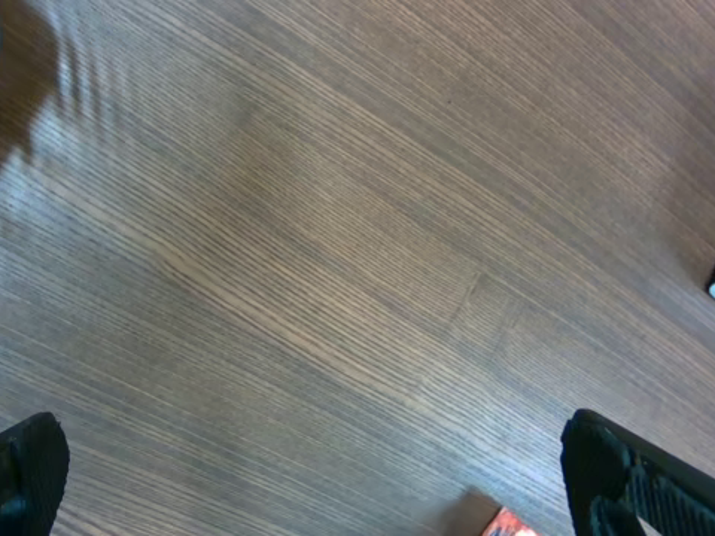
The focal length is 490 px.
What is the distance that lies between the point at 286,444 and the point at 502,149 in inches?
8.59

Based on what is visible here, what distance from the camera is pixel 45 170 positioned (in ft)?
0.73

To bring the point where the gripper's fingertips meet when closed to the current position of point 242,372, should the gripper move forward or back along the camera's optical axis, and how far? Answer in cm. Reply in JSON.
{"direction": "forward", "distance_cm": 15.7}

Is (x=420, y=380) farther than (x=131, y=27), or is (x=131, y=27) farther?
(x=420, y=380)

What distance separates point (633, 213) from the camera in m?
0.34

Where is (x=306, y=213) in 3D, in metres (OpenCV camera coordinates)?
(-0.029, -0.030, 0.266)

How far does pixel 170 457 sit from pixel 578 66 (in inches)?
13.61

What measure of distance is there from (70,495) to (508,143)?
31.3 cm

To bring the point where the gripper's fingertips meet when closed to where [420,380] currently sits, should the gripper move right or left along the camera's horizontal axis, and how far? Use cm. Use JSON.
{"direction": "right", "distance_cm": 4.5}

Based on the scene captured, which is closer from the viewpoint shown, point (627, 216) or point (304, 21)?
point (304, 21)

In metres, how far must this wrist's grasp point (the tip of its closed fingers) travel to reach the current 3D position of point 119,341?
0.17

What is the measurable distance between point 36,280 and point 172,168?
0.279 feet

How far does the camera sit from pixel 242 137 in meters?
0.25

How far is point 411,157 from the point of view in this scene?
0.29m

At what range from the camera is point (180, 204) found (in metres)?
0.24

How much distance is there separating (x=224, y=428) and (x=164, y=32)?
8.21 inches

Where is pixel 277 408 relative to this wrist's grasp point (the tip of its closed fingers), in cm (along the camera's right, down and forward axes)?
(-3.4, 4.2, 16.3)

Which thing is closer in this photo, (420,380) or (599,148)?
(420,380)

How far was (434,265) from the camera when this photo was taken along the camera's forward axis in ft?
0.96

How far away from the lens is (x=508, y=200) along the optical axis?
310 millimetres

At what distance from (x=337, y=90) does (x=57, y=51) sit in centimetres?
14.4

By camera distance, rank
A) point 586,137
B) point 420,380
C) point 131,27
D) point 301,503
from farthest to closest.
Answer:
point 586,137, point 420,380, point 301,503, point 131,27

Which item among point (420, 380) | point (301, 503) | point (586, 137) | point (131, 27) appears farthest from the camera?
point (586, 137)

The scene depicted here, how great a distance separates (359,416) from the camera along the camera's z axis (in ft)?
0.90

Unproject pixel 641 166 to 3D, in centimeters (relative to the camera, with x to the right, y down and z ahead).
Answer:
(19.4, -7.0, 34.6)

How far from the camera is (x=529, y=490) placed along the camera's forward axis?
31.1 cm

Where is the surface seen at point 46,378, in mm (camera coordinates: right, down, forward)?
(-150, 54, 220)
